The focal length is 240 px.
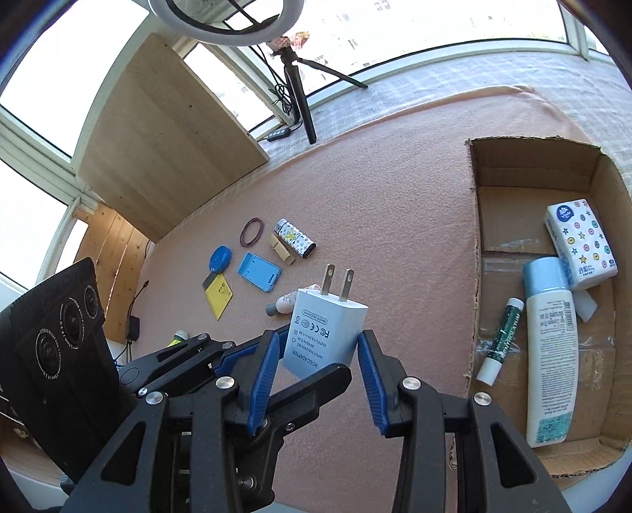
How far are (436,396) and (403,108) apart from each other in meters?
0.417

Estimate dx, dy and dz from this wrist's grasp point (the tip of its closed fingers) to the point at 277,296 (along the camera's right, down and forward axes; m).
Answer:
(-0.052, -0.007, 0.177)

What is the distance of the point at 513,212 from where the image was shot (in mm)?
175

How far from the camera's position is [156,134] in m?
0.395

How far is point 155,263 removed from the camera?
0.649 metres

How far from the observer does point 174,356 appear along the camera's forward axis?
0.412ft

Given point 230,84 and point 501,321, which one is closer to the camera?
point 501,321

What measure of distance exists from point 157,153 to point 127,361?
580 millimetres

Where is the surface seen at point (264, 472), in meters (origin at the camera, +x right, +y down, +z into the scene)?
(-0.018, 0.067, 0.061)

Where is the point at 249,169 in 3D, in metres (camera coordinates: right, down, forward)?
(-0.148, -0.230, 0.486)

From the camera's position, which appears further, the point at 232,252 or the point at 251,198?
the point at 251,198

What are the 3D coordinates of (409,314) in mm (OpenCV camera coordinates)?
(84, 37, 210)

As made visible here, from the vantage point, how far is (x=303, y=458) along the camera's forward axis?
20.3 centimetres

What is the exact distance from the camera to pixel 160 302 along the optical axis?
20.35 inches

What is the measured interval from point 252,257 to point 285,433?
0.300 metres

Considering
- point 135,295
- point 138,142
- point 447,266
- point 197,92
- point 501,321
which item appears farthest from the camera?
point 135,295

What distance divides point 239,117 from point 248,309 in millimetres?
494

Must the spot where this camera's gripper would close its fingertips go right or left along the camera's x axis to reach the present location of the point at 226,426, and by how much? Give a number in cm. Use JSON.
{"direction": "left", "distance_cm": 2.9}

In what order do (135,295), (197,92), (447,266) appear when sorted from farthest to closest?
(135,295) > (197,92) > (447,266)

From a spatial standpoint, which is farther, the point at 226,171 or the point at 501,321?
the point at 226,171

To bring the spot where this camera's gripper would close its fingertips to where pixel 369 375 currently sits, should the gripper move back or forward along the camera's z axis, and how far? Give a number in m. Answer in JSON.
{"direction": "back", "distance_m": 0.038}

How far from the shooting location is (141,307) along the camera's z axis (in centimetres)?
60.4

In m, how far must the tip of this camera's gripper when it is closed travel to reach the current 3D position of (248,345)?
0.040

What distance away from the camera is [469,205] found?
21.1cm

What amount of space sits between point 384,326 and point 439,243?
0.319ft

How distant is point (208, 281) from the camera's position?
41.1 cm

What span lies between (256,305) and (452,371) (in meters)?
0.250
